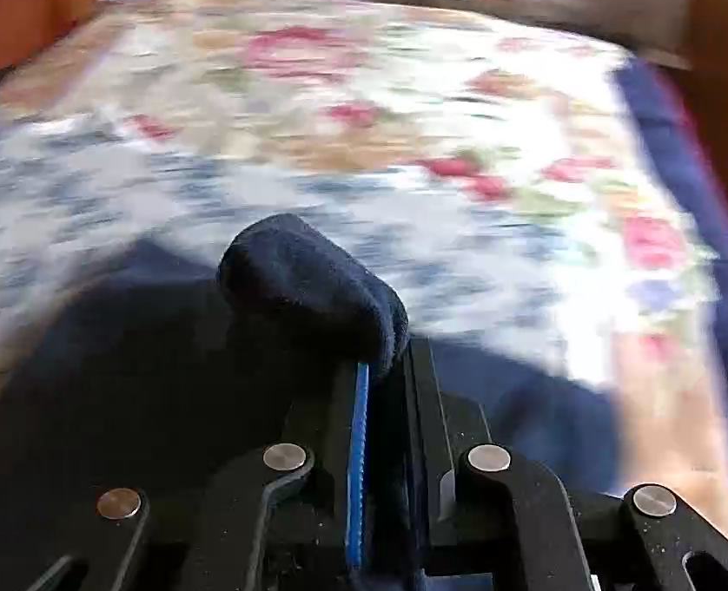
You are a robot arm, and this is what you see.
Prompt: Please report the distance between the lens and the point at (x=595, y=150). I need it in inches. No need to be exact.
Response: 38 in from the camera.

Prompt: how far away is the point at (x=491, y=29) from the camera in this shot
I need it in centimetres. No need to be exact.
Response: The camera is 130 cm from the point at (x=491, y=29).

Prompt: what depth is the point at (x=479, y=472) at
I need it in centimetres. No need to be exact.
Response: Approximately 8 cm.

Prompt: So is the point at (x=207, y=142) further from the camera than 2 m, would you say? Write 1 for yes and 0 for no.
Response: 0

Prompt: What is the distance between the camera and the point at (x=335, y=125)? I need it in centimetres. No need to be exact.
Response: 96 cm or so.

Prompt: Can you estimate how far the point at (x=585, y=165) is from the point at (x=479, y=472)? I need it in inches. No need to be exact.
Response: About 38 in.

